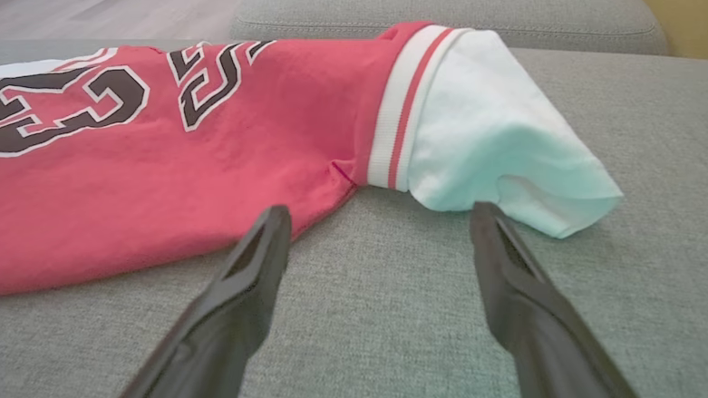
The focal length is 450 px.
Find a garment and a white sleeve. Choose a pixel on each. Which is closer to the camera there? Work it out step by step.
Garment: at (85, 169), depth ≈ 19.7 cm
White sleeve: at (500, 153), depth ≈ 16.7 cm
Comparison: 16.7 < 19.7
Closer to the camera: white sleeve
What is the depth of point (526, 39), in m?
0.50
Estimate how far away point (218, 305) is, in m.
0.08
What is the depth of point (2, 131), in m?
0.21
